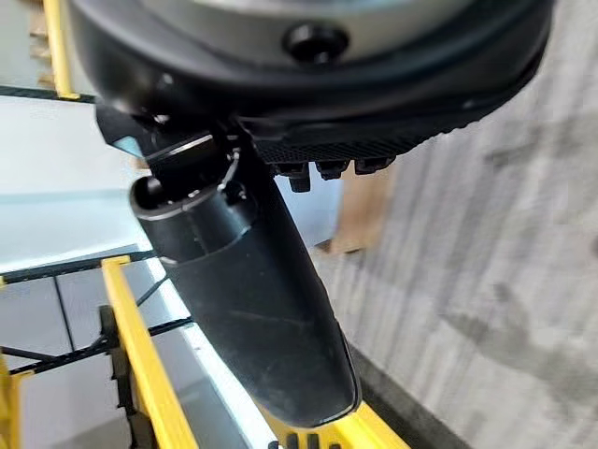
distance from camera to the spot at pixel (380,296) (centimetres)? 86
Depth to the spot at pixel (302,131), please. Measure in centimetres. 6
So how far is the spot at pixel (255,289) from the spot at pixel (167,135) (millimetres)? 49
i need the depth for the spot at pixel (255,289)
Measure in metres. 0.09
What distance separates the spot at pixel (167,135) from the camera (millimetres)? 68
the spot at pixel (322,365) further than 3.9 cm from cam yep
